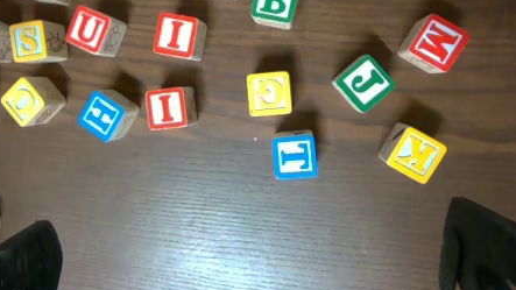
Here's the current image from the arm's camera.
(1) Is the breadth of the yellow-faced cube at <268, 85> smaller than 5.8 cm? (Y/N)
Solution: Y
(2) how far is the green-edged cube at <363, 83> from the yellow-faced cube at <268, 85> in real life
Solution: 6.6 cm
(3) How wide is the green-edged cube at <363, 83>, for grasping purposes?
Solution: 3.1 cm
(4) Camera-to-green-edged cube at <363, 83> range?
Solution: 26.0 cm
